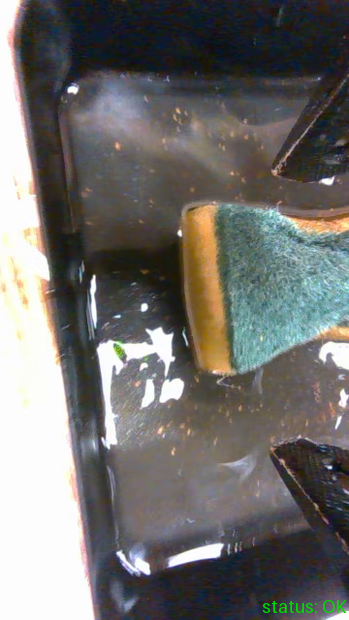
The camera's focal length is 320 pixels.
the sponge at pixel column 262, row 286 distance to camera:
4 inches.
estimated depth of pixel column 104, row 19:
3 inches.
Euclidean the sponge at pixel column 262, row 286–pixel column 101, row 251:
2 inches.
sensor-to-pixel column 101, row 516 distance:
4 inches.
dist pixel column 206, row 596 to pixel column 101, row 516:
2 inches.
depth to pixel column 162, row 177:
4 inches.
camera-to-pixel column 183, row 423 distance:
5 inches.
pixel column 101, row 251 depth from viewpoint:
4 inches.
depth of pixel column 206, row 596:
4 inches.
